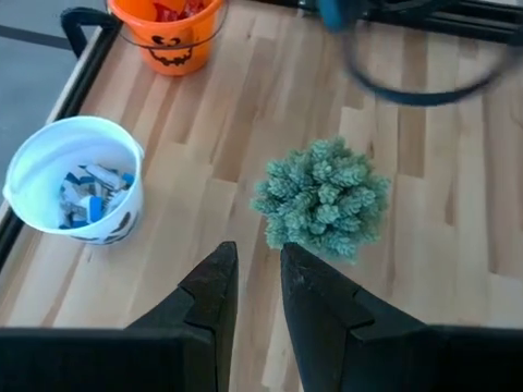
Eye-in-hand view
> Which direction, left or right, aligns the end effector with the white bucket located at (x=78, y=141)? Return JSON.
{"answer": "left"}
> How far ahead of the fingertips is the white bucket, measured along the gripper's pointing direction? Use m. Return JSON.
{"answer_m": 0.349}
